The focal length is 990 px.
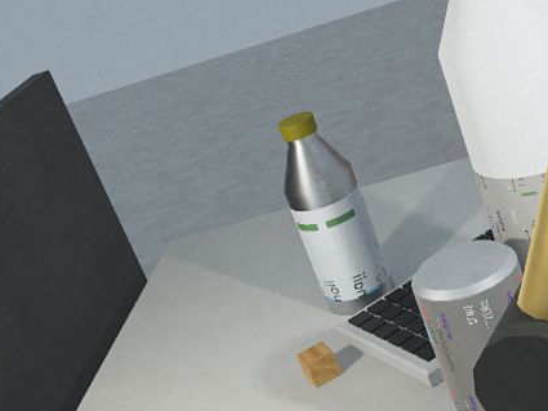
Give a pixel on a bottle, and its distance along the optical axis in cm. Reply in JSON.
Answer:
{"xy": [332, 219], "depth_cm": 81.0}

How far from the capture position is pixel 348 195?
81.2 cm

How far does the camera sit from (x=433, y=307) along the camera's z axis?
1.876 feet

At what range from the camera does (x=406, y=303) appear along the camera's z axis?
2.597 ft

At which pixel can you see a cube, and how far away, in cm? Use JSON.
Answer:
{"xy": [319, 363], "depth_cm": 75.5}

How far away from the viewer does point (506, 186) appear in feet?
1.96

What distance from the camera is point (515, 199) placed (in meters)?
0.60
